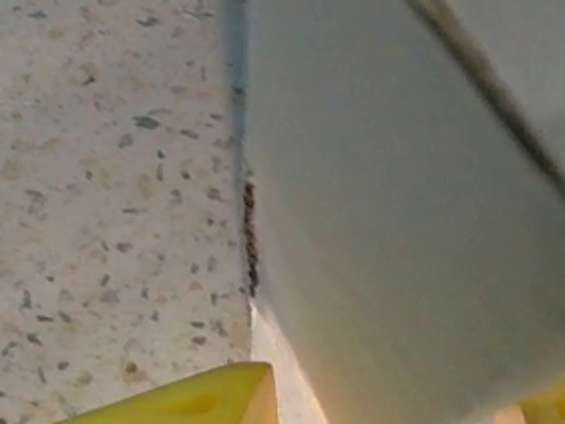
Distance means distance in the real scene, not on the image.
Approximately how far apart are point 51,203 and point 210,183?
31mm

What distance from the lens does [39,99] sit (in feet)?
0.555

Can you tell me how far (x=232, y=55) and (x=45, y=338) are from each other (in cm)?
7.2

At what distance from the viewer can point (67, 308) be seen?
0.502 ft

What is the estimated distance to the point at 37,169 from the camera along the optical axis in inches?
6.42

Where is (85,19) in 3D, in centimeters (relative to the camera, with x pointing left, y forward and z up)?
(4.4, 17.8, 4.4)

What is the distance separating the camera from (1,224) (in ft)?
0.519

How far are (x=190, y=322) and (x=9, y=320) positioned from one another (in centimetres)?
3.2

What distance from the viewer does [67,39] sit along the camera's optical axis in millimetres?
176

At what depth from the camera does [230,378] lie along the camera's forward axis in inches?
3.46

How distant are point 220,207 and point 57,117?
39 mm

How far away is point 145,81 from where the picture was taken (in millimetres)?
173

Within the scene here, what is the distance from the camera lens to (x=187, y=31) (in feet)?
0.588

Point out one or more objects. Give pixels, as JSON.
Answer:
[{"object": "box", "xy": [535, 45]}]

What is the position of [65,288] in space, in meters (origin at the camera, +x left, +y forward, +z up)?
(0.040, 0.155, -0.014)

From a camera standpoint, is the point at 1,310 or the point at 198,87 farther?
the point at 198,87

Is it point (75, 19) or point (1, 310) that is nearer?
point (1, 310)
